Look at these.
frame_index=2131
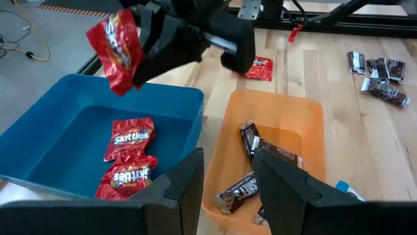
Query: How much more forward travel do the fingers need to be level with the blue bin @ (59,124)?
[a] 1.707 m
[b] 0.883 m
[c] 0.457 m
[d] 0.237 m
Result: d
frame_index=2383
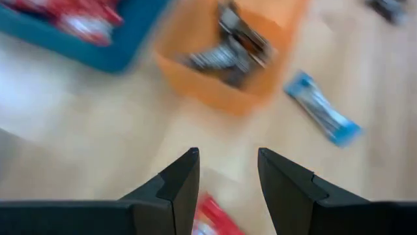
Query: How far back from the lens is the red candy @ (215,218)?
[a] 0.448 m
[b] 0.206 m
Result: b
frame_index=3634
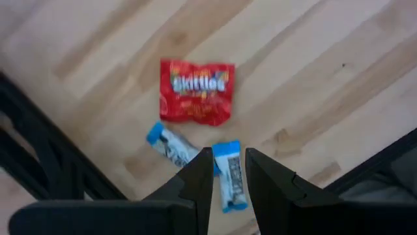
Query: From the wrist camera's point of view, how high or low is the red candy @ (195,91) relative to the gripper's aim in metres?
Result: Up by 0.005 m
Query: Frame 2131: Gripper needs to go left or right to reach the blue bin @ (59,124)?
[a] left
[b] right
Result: a
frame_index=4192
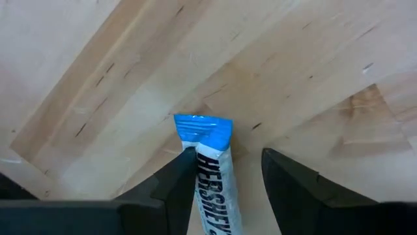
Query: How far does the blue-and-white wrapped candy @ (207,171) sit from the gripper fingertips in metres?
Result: 0.017 m
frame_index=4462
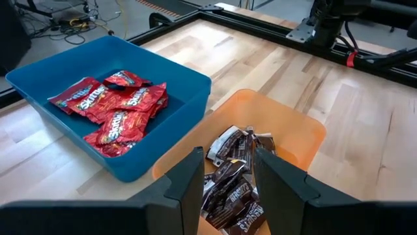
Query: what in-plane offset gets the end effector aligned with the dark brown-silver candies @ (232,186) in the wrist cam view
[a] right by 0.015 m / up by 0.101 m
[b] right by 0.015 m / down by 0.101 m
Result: b
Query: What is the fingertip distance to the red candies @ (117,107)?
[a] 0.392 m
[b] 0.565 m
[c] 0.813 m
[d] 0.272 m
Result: d
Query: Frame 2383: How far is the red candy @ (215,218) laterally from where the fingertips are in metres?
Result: Left by 0.006 m
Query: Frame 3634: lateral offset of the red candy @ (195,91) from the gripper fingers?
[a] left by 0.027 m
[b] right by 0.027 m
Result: a
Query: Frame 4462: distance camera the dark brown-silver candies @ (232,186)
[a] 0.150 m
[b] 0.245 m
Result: b
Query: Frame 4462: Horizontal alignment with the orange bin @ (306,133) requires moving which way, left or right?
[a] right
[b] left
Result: a
